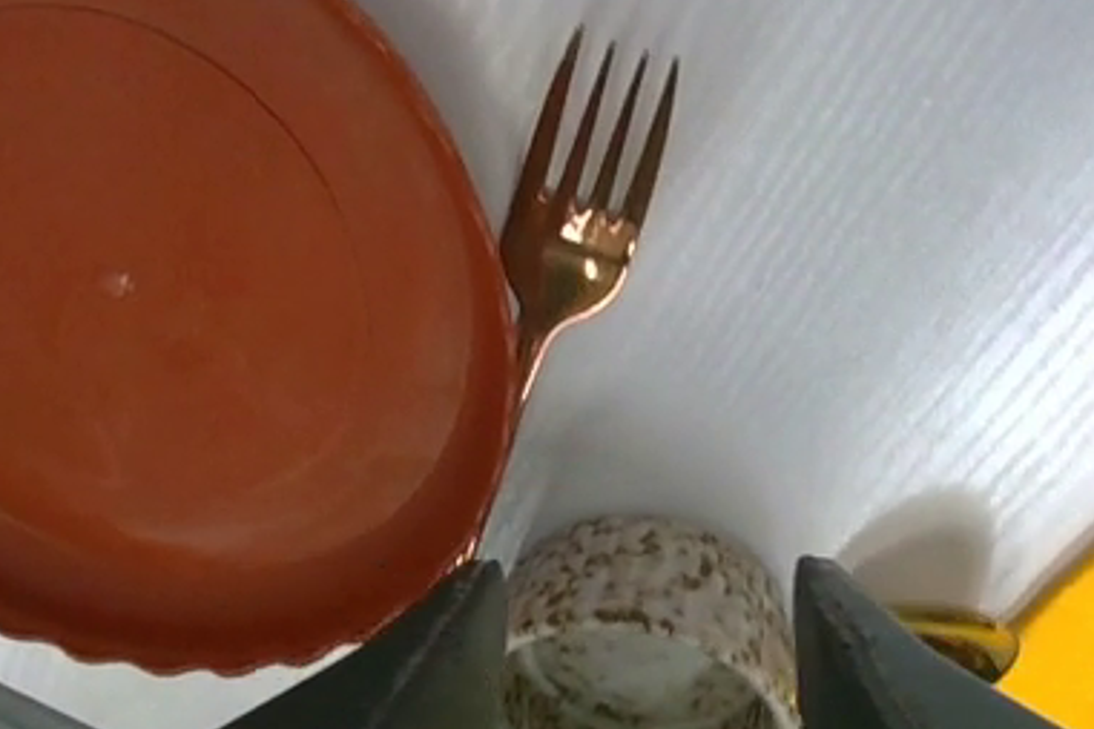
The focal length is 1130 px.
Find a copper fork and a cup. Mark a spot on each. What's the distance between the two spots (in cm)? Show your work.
Copper fork: at (569, 245), depth ≈ 20.5 cm
Cup: at (644, 724), depth ≈ 26.2 cm
Offset across the image ≈ 10.3 cm
Depth offset = 26.2 - 20.5 = 5.7 cm
Total distance = √(offset across the image² + depth offset²) = √(10.3² + 5.7²) = 11.8 cm
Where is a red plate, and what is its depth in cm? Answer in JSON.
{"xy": [110, 302], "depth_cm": 22.4}
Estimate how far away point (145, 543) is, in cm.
25.2
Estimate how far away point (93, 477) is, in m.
0.245
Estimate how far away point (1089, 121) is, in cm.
18.3
